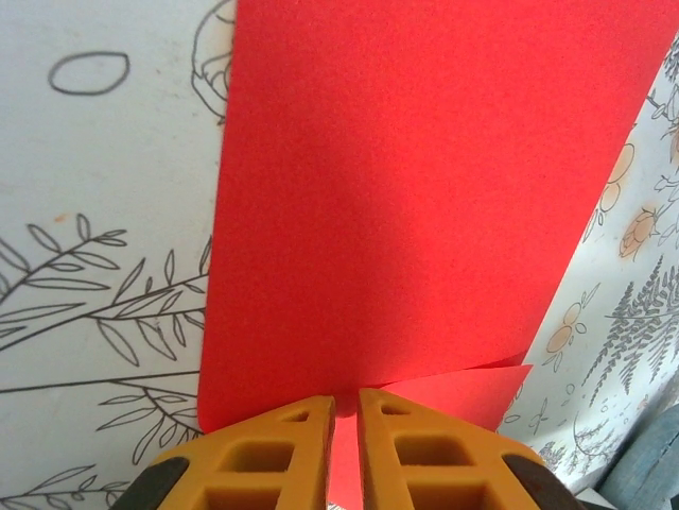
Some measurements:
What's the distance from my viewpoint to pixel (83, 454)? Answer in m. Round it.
about 0.07 m
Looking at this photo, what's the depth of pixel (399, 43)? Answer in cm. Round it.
about 6 cm
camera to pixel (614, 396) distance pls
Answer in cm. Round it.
about 21 cm
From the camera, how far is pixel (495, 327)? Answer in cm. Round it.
about 11 cm
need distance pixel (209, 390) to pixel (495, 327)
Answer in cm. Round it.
about 8 cm
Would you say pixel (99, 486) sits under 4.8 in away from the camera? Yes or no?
yes
